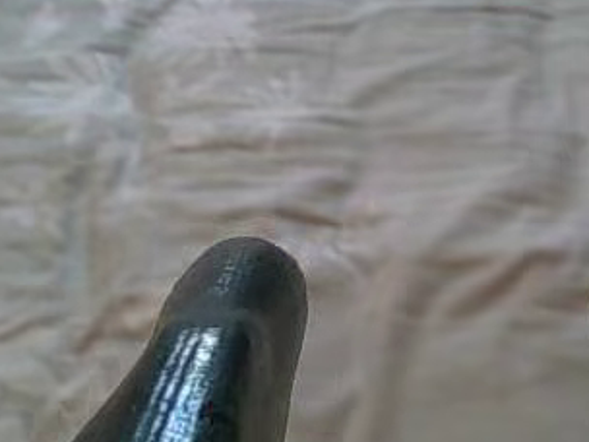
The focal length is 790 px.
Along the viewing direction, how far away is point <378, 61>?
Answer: Around 507 millimetres.
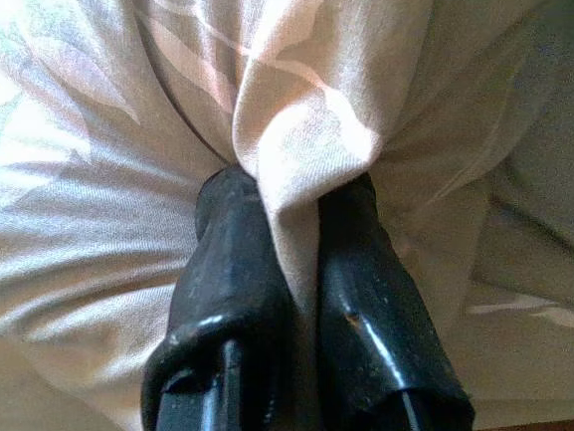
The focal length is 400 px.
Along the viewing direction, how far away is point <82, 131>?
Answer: Around 91 millimetres.
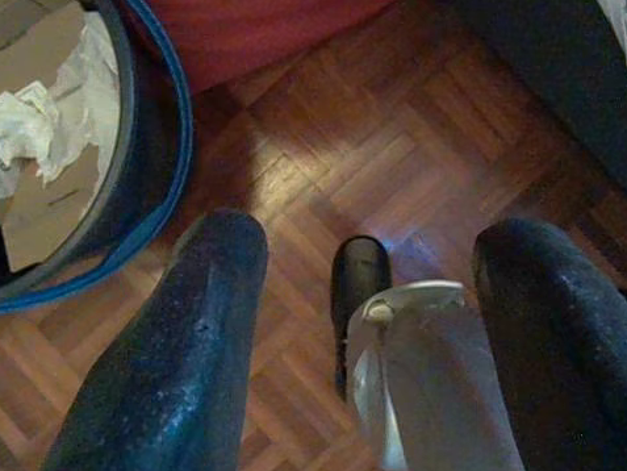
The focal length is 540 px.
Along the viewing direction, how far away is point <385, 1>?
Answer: Around 561 millimetres.
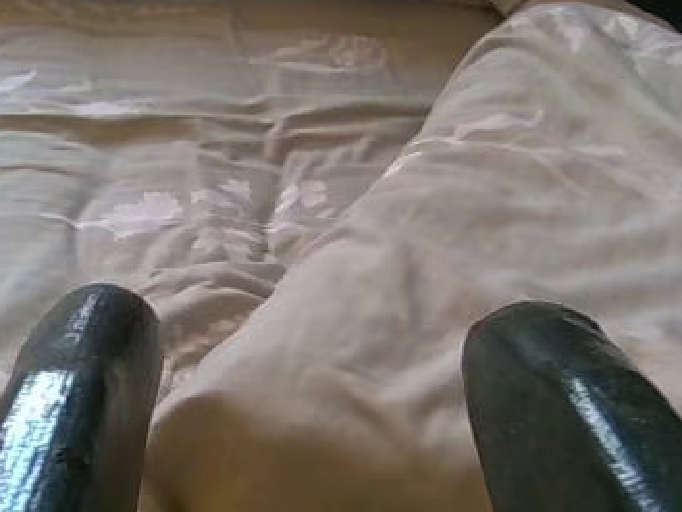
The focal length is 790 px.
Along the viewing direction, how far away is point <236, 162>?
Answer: Around 601 millimetres.
